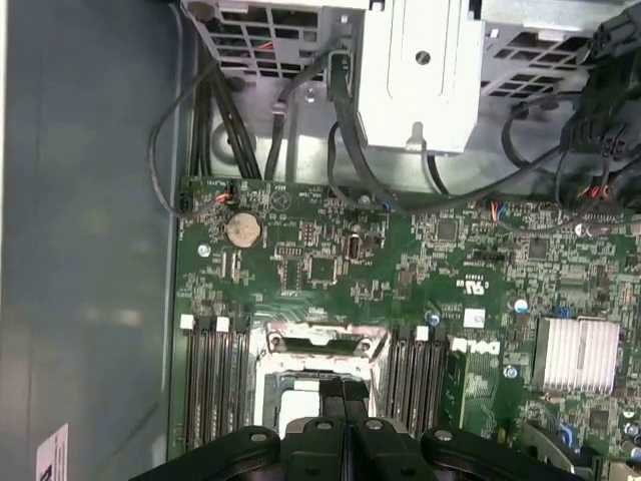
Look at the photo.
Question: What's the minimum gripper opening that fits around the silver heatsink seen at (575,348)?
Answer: 4.7 centimeters

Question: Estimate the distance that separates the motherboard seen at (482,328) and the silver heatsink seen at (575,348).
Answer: 5.6 centimeters

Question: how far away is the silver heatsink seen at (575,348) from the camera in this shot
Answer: 23.9 centimeters

